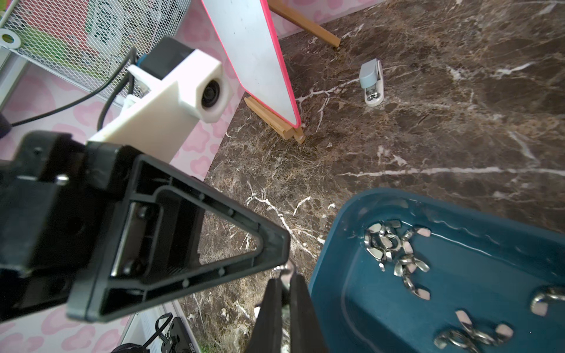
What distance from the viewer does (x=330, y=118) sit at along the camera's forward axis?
36.3 centimetres

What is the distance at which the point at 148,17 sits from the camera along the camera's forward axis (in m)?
0.38

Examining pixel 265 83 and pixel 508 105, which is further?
pixel 265 83

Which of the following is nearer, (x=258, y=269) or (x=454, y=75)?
(x=258, y=269)

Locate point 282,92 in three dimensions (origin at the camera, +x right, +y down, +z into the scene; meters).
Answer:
(0.004, -0.117, 0.295)

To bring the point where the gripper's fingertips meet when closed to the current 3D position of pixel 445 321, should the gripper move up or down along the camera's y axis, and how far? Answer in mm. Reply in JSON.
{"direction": "down", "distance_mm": 77}

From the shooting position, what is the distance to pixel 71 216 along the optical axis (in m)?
0.07

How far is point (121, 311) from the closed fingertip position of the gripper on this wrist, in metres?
0.07

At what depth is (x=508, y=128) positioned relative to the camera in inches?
8.15

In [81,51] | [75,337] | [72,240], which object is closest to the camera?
[72,240]

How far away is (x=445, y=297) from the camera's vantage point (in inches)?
7.55

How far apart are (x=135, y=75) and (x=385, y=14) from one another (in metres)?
0.43

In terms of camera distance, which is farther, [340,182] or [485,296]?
[340,182]

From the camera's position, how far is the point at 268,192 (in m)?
0.40

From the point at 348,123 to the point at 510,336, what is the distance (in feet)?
0.91

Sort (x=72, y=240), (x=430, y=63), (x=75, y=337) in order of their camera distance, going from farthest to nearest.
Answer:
(x=75, y=337)
(x=430, y=63)
(x=72, y=240)

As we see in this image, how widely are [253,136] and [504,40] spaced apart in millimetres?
433

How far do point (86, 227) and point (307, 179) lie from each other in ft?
0.98

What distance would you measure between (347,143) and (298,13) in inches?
8.89

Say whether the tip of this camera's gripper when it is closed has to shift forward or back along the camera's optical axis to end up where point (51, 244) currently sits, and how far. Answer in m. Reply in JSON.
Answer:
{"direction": "back", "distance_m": 0.025}

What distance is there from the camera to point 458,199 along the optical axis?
21.3 cm

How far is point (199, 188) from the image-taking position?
94 mm

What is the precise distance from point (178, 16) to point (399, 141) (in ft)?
1.59

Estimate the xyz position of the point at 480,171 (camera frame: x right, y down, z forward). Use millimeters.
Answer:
(213, -5, 210)

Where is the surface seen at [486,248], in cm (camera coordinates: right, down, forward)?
(19.4, 6.2, 18.5)

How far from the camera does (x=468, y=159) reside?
219 millimetres

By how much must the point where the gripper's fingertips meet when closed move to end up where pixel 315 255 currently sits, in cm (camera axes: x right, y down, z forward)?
(5.2, 5.7, 19.6)
